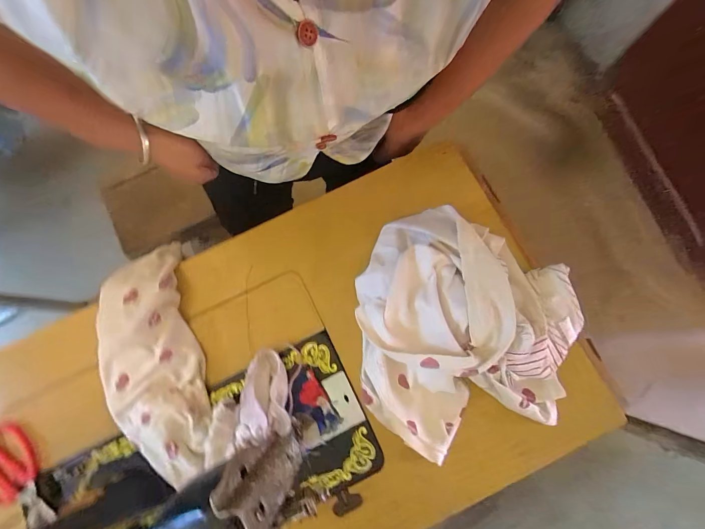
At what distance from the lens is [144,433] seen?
1.167ft

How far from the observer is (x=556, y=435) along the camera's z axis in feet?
1.131

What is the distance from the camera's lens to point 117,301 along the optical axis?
38.7cm

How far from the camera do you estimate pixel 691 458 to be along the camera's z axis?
1.380 ft

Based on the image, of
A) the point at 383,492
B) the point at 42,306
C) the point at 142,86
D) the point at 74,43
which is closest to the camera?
the point at 74,43

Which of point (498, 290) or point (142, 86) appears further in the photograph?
point (498, 290)

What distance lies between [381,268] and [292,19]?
0.260 m

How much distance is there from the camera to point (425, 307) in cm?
34.9

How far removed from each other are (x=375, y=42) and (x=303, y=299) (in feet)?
0.974

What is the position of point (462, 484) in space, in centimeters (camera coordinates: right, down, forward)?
(12.7, 25.4, 35.9)

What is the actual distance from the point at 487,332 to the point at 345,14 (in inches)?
12.19

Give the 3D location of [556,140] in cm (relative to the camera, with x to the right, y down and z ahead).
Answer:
(25.0, -15.1, 38.1)

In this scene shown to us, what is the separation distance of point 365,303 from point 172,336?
242mm

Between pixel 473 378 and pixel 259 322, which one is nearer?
pixel 473 378

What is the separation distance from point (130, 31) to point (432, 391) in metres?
0.399

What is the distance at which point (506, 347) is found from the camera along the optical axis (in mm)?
335

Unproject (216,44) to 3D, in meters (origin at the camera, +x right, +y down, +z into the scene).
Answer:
(-0.072, -0.117, 0.166)

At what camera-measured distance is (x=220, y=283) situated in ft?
1.365

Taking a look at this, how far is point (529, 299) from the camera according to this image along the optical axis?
0.371 metres

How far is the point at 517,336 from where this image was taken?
342 mm

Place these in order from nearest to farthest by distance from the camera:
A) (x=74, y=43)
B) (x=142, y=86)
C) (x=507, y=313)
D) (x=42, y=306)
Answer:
(x=74, y=43) → (x=142, y=86) → (x=507, y=313) → (x=42, y=306)

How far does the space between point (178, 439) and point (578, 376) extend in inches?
19.15

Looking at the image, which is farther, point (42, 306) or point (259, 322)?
point (42, 306)
